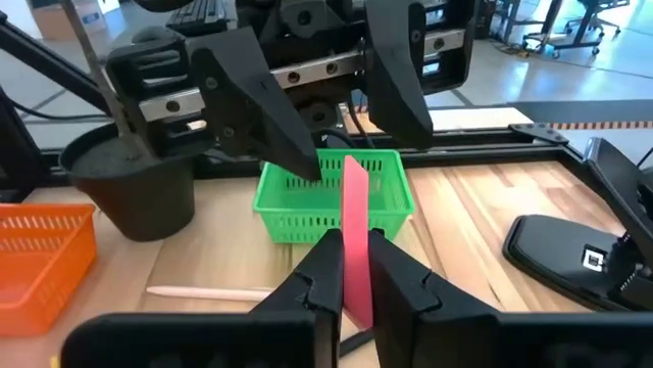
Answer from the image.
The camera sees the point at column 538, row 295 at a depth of 298 millimetres.
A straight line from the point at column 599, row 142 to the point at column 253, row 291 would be 324 millimetres long.
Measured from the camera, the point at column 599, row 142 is 277 millimetres away.
